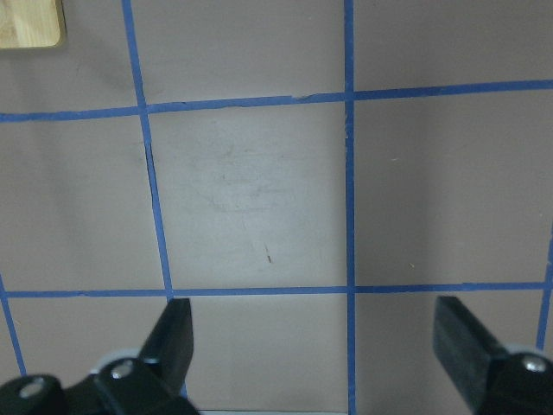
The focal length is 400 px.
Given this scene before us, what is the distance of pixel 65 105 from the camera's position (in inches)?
18.80

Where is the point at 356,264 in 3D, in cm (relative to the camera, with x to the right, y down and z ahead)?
(9.1, 7.2, 50.4)

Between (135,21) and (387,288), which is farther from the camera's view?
(387,288)

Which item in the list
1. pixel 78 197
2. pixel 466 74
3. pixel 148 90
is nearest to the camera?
pixel 466 74

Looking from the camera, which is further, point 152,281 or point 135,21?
point 152,281

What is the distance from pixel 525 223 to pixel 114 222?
19.72 inches

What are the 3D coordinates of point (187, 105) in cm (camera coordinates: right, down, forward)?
(-11.1, -11.7, 46.6)

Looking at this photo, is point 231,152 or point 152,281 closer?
point 231,152

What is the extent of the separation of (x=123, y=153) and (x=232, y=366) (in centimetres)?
31.8

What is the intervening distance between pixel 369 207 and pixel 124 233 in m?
0.309

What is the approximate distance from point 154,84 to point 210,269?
23.5cm

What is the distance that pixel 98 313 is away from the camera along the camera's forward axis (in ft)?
1.817

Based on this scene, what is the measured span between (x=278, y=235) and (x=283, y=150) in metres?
0.105

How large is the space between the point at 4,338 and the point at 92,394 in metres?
0.618

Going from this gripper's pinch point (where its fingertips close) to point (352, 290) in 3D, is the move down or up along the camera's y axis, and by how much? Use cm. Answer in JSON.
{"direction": "down", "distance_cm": 6.9}

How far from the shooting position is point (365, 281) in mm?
509

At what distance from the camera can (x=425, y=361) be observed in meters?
0.535

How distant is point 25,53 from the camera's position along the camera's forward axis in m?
0.464

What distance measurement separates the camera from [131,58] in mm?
457

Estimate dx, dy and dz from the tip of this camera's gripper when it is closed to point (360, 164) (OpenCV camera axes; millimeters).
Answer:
(78, -87, 310)

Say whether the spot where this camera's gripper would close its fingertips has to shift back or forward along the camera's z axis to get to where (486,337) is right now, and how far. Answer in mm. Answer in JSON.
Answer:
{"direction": "back", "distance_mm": 47}

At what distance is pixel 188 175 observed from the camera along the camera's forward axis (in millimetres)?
489

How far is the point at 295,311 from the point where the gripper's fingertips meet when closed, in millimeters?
383

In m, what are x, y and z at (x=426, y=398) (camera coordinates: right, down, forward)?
(0.195, 0.262, 0.550)

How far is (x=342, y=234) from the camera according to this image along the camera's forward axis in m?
0.495

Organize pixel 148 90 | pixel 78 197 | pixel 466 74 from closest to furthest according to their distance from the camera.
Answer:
pixel 466 74, pixel 148 90, pixel 78 197

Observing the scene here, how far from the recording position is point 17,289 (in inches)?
21.77
